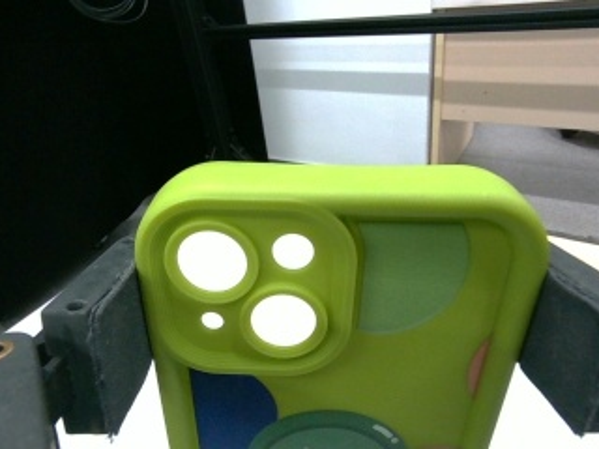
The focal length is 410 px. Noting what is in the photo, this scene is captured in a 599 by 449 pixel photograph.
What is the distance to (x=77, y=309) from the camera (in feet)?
0.215

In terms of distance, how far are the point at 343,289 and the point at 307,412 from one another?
3.3 cm

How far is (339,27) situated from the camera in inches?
43.45

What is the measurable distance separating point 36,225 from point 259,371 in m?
1.397

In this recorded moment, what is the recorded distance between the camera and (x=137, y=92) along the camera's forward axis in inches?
55.16

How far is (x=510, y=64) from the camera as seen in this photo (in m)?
1.223

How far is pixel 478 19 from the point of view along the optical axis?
0.926m

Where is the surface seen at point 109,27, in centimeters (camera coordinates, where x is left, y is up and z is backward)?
(60.2, 62.6, -126.5)

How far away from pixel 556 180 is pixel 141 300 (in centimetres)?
183.0

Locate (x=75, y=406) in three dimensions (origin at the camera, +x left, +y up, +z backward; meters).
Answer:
(0.038, -0.031, -0.067)

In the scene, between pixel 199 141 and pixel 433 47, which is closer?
pixel 433 47

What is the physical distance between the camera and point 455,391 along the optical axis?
87mm

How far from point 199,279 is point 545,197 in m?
1.708

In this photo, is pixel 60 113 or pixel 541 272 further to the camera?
pixel 60 113

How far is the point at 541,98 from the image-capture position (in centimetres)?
123.4

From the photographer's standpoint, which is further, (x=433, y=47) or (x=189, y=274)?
(x=433, y=47)

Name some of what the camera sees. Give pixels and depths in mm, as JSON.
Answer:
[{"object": "green phone case", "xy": [345, 317], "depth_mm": 78}]

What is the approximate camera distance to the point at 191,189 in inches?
2.83
